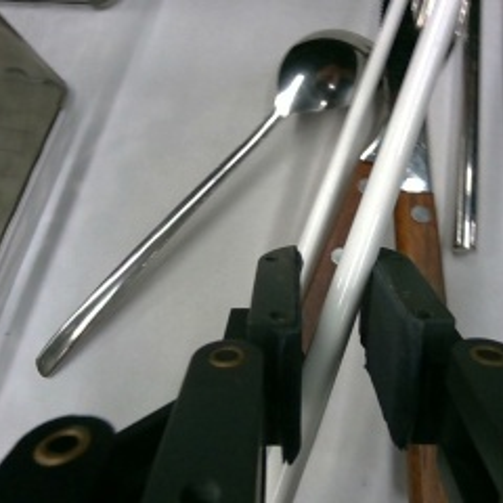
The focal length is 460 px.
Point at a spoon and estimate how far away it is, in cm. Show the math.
Location: (321, 61)
Opposite edges: (36, 359), (355, 40)
Apparent size = √((355 - 36)² + (359 - 40)²) = 451 px
Physical size ≈ 17.3 cm
Depth = focal length · physical size / apparent size = 460 · 17.3 / 451 = 17.6 cm
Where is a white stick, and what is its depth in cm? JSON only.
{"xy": [380, 193], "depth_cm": 9.3}
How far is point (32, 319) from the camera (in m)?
0.176
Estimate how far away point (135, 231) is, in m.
0.180
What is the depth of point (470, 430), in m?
0.062
